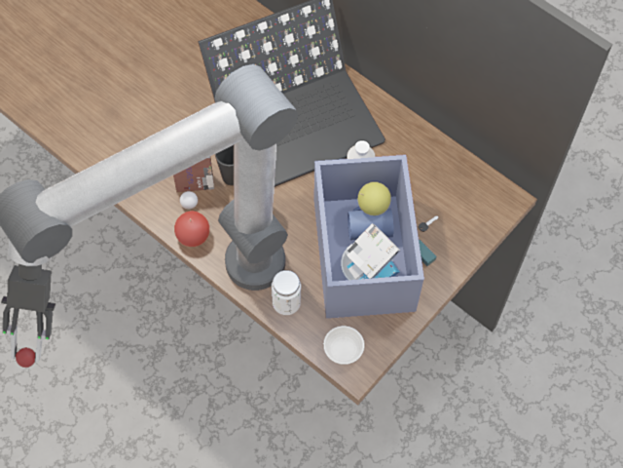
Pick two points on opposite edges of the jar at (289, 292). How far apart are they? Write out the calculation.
Real size ~ 5.8 cm
Opposite edges: (273, 292), (300, 292)
Size in pixels = 300 - 273 = 27 px
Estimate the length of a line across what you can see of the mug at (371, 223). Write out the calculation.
Real size ~ 10.0 cm
Opposite edges: (348, 223), (392, 223)
Size in pixels = 392 - 348 = 44 px
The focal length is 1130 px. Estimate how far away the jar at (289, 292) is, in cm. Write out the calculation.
Distance from the camera = focal length * real size / size in pixels = 1130 * 5.8 / 27 = 242.7 cm
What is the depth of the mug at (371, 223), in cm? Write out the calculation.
Distance from the camera = focal length * real size / size in pixels = 1130 * 10.0 / 44 = 256.8 cm
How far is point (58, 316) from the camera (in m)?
3.402
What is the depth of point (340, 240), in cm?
255.7
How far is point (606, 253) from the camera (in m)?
3.523
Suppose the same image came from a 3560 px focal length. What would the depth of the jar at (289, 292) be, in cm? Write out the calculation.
Distance from the camera = focal length * real size / size in pixels = 3560 * 5.8 / 27 = 764.7 cm
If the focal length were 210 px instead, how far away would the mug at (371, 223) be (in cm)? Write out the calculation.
Distance from the camera = focal length * real size / size in pixels = 210 * 10.0 / 44 = 47.7 cm
